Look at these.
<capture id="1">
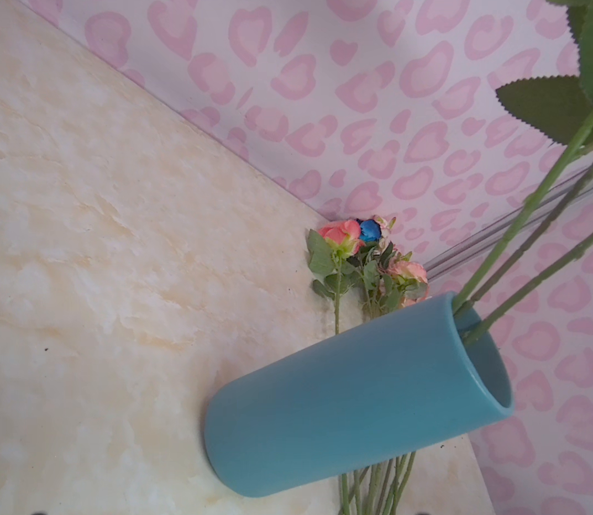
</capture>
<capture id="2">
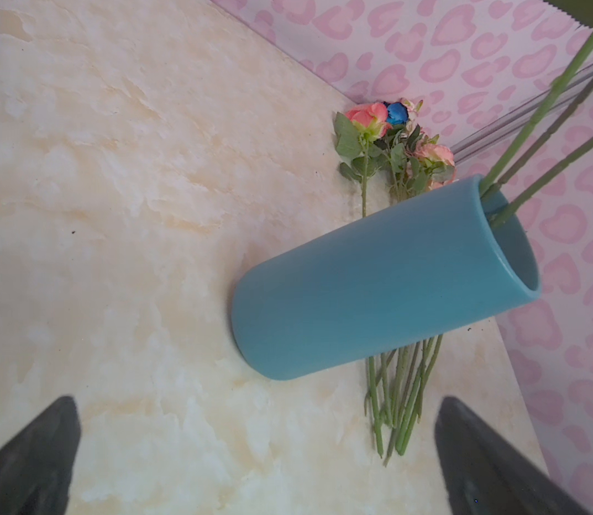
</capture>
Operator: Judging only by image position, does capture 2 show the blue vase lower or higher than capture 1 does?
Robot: higher
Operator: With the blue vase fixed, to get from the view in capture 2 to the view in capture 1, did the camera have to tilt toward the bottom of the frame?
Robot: no
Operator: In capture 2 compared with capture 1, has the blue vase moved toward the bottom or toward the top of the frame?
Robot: toward the top
